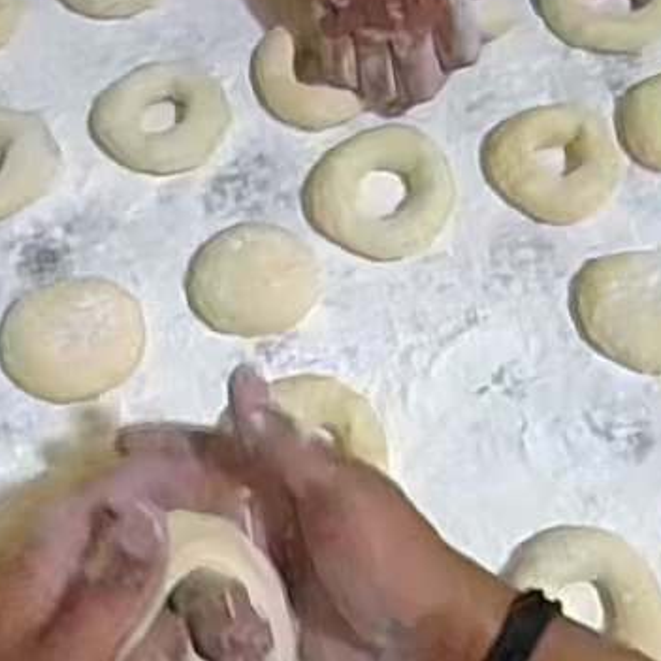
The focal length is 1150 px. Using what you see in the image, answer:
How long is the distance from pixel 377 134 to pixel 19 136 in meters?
0.198

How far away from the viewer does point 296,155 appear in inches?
25.25

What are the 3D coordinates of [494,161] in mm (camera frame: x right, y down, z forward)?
(92, -95, 641)

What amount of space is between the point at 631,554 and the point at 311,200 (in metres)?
0.248

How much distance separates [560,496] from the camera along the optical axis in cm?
56.7

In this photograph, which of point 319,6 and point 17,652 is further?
point 319,6

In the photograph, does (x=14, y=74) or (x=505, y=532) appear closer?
(x=505, y=532)

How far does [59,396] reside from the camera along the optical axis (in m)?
0.568

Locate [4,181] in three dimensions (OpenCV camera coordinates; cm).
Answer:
(-17.7, -8.1, 62.1)

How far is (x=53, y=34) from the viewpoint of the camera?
671 mm

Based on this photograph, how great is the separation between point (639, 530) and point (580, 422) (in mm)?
59

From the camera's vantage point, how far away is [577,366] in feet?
1.960

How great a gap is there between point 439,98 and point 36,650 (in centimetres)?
40.9

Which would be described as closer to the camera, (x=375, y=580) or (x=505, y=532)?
(x=375, y=580)

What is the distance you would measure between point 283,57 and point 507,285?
185mm

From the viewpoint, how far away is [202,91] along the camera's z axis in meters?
0.641

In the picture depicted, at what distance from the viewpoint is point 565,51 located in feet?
2.259

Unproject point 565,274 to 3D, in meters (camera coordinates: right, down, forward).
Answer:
(0.127, -0.031, 0.620)

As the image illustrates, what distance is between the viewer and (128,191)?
627mm

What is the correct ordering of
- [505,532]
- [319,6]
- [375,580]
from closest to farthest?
[375,580], [505,532], [319,6]

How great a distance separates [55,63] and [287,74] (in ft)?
0.446

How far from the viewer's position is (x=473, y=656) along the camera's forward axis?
0.381 metres

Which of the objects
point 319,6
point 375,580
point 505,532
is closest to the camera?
point 375,580
